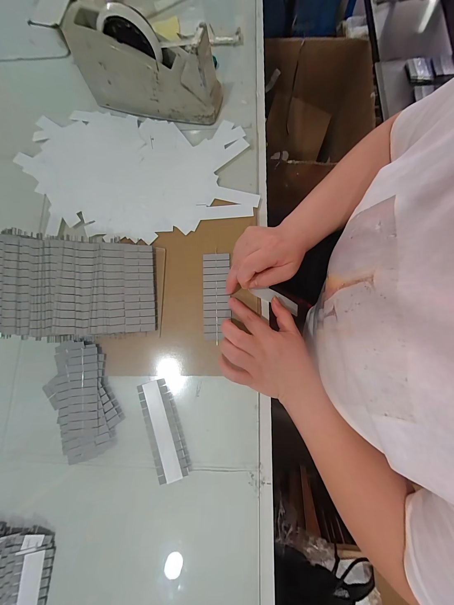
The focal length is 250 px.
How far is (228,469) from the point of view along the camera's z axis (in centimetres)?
31.6

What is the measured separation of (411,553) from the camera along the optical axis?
0.730 ft

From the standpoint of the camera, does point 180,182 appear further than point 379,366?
Yes

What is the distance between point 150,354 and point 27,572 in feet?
0.959

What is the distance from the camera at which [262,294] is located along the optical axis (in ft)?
1.144

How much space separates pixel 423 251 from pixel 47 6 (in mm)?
648

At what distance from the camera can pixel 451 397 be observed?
0.175m

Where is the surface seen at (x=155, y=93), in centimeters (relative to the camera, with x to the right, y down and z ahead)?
(-11.1, -32.5, 38.3)

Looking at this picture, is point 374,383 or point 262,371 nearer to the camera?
point 374,383

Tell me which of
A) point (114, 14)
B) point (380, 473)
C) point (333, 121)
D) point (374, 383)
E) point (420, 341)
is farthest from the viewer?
point (333, 121)

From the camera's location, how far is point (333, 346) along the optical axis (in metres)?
0.280

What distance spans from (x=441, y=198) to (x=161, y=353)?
1.129ft

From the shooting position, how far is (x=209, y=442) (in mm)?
328

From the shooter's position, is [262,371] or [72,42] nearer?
[262,371]

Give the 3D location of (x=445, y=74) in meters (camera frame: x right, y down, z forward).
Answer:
(0.719, -0.751, 0.810)

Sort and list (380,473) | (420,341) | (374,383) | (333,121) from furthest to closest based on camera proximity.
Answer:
(333,121), (380,473), (374,383), (420,341)

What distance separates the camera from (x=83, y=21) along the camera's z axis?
1.164 ft

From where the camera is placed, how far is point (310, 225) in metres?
0.342

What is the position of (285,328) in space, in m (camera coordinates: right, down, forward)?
(0.080, 0.035, 0.334)

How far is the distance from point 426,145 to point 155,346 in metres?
0.373

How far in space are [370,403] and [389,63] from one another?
1195 millimetres

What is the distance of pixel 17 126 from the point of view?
58.8cm

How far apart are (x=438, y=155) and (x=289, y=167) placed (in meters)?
0.554
